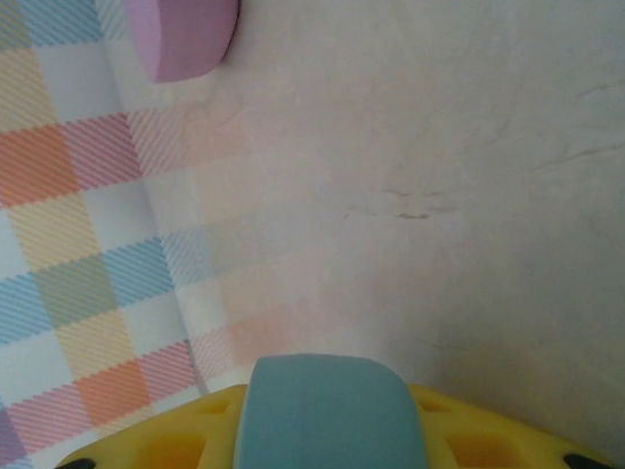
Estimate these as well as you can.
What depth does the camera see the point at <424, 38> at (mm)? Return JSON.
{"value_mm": 69}
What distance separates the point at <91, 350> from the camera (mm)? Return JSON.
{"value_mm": 640}
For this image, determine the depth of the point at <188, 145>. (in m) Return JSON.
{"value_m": 0.249}
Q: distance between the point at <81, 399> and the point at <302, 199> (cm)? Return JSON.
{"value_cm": 66.8}
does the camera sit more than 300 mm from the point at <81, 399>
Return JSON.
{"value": true}
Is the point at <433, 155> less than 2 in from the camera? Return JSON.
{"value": false}
